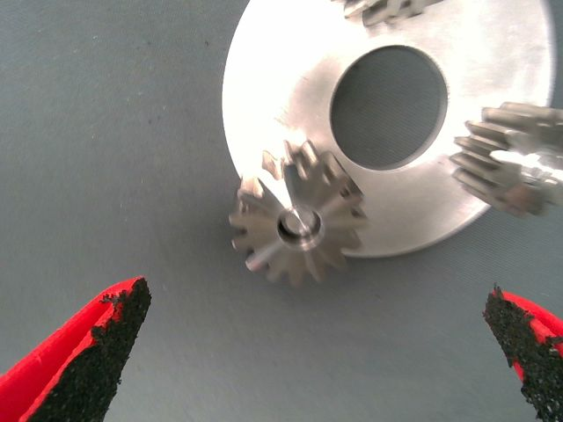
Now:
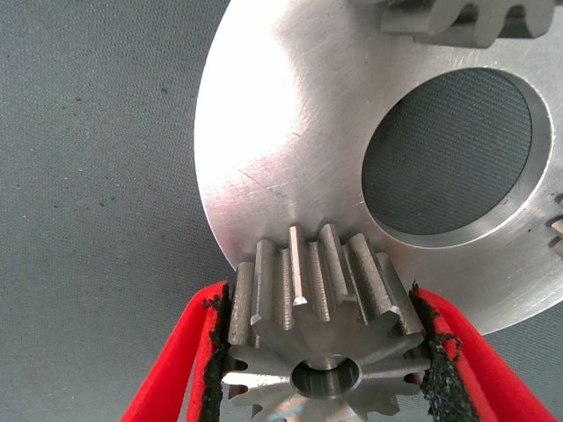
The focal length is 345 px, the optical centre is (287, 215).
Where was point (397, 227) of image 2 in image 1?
[353, 156]
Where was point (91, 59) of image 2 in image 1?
[162, 17]
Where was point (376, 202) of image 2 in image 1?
[340, 136]
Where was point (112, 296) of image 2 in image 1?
[142, 199]
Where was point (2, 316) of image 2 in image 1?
[52, 211]
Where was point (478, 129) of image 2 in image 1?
[406, 90]
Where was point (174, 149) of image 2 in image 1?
[208, 84]
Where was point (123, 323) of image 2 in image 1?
[146, 225]
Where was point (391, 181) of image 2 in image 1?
[350, 121]
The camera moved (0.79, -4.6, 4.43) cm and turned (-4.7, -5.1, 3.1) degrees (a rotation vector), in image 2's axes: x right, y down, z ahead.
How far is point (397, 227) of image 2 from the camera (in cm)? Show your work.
Same point in image 1: (353, 156)
Lens distortion: small
Without the rotation = (353, 156) rotated by (4.7, 5.1, -3.1) degrees = (383, 120)
Shift in y = 120 - 227 = -107 px
Pixels from centre = 120 - 215 = -95 px
Depth = (focal length · move down - pixels from centre · move ahead) / shift = (345 · (-4.6) - (-95) · 4.43) / (-107) = (-1587 - (-420.85)) / (-107) = -1166.15 / (-107) = 10.9 cm
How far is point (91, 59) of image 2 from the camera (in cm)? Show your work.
Same point in image 1: (162, 17)
Lens distortion: small
Without the rotation = (162, 17) rotated by (4.7, 5.1, -3.1) degrees = (179, -9)
Shift in x = 179 - 91 = 88 px
Pixels from centre = 179 - 287 = -108 px
Depth = (focal length · move right - pixels from centre · move ahead) / shift = (345 · 0.79 - (-108) · 4.43) / 88 = (272.55 - (-478.44)) / 88 = 750.99 / 88 = 8.5 cm
